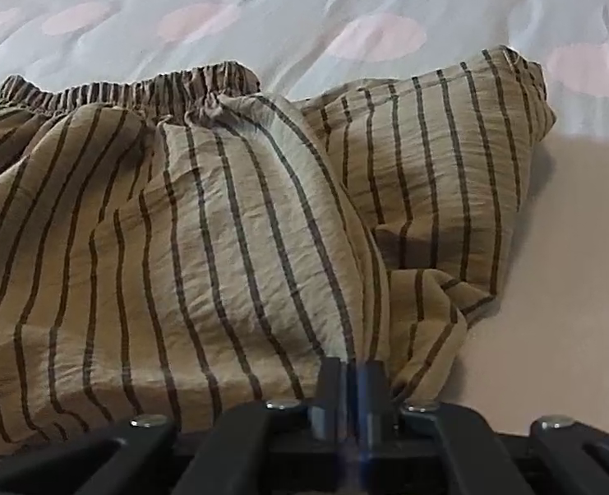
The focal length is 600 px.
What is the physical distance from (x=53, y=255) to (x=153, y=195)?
3.8cm

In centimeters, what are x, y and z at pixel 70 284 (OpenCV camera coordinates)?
(-7.1, 1.1, 17.8)

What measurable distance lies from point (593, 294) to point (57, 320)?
184 millimetres

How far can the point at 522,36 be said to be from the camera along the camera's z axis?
369 millimetres

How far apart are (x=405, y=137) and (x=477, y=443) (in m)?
0.173

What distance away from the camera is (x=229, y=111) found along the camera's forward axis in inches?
8.66

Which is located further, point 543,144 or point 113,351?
point 543,144

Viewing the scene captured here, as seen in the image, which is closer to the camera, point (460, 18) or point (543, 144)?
point (543, 144)

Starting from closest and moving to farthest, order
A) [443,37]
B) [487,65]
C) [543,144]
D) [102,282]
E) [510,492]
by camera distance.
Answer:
[510,492], [102,282], [487,65], [543,144], [443,37]

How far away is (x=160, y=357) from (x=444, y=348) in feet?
0.261

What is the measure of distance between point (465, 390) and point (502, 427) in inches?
0.66

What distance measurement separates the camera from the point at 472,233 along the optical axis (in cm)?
21.1

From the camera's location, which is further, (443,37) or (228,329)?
(443,37)

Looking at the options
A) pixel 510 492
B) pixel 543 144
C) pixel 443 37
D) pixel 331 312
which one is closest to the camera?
pixel 510 492

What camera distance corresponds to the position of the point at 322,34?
15.87 inches

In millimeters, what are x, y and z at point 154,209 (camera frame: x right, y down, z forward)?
(-48, -12, 194)

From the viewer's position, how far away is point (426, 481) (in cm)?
9.2

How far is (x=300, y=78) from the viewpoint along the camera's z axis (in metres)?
0.362

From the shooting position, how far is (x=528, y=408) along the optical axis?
183 mm

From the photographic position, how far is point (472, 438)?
8.6 cm

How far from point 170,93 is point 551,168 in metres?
0.179

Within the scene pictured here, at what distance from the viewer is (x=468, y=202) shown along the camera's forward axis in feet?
0.704

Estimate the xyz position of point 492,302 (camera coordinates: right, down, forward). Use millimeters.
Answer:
(68, 20, 218)
